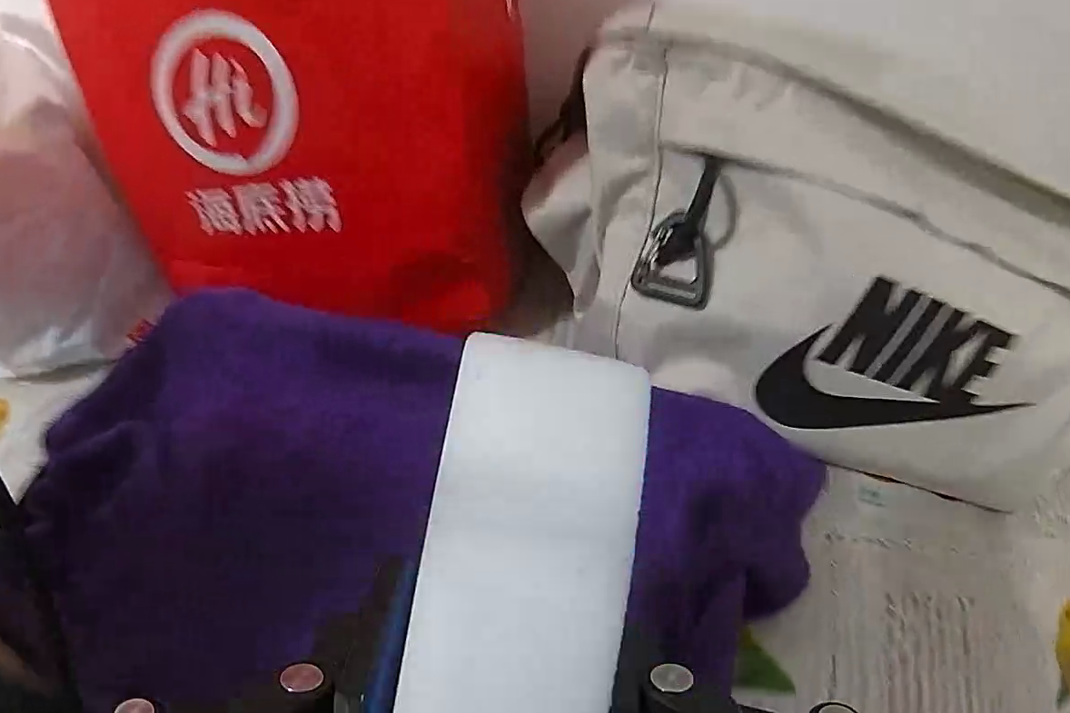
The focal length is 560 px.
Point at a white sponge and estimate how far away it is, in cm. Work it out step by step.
Pixel: (521, 594)
Edges: (415, 593), (622, 630)
Apparent size = √((622 − 415)² + (630 − 593)²) = 210 px
Actual size ≈ 3.2 cm
Distance = focal length × actual size / apparent size = 560 × 3.2 / 210 = 8.5 cm
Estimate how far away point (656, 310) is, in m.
0.22
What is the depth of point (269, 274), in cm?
29.1
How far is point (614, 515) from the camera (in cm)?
8.6
